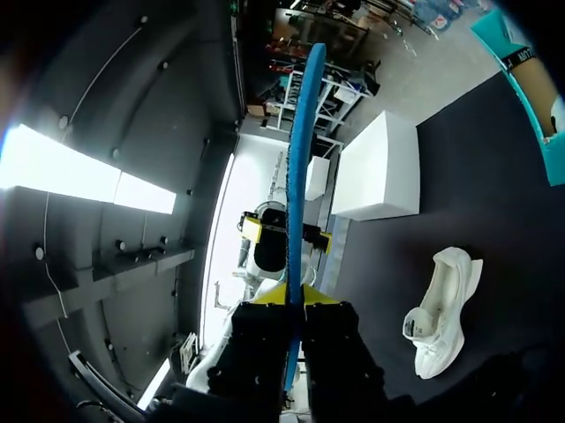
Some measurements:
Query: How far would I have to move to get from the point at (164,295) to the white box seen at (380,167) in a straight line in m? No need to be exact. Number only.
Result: 5.1
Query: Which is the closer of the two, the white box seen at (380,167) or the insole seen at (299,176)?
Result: insole
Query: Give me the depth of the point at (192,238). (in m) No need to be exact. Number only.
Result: 4.4
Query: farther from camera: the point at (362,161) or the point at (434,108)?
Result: point at (434,108)
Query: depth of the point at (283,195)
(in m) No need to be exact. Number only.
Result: 4.2
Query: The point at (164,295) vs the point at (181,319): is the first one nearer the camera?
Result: yes
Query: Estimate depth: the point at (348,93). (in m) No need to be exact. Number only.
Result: 2.8
